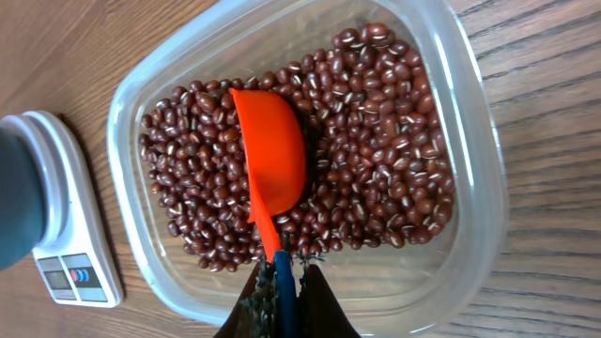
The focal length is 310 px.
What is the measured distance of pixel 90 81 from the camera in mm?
291

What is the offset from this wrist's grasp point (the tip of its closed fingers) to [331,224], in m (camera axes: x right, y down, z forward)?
(0.015, -0.009, 0.042)

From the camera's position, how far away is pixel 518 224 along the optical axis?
0.128m

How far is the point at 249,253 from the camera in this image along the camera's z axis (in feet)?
0.475

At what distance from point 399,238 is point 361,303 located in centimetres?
7.1

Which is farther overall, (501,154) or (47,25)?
(47,25)

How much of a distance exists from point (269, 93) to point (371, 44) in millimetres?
48

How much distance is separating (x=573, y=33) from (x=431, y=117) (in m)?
0.061

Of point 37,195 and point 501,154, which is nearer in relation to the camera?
point 501,154

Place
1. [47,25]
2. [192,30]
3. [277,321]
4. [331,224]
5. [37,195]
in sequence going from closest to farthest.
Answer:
[277,321] → [192,30] → [331,224] → [37,195] → [47,25]

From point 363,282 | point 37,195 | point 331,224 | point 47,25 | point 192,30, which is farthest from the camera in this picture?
point 47,25

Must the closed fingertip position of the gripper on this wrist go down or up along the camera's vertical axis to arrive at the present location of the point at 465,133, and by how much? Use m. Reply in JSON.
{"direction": "up", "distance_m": 0.043}

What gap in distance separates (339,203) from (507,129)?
0.250 ft

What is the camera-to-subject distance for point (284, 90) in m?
0.138

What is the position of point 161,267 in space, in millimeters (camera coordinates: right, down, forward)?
(-68, 49, 150)

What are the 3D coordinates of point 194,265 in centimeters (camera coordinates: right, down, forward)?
(-5.3, 5.0, 15.7)

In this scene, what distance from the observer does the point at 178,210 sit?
155mm

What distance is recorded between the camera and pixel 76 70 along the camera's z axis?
303 millimetres

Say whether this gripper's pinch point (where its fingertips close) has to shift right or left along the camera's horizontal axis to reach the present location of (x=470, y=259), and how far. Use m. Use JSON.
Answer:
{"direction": "right", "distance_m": 0.042}

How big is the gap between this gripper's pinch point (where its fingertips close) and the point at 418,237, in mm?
52

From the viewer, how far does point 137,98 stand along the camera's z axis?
13.7 cm

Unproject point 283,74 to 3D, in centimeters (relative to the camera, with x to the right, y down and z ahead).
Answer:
(-0.7, -4.2, 13.7)

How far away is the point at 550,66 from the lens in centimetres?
11.5

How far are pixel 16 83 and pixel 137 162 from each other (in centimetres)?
37.6

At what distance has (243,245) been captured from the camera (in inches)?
5.88

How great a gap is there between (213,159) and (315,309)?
99 mm

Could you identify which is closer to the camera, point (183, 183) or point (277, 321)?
point (277, 321)
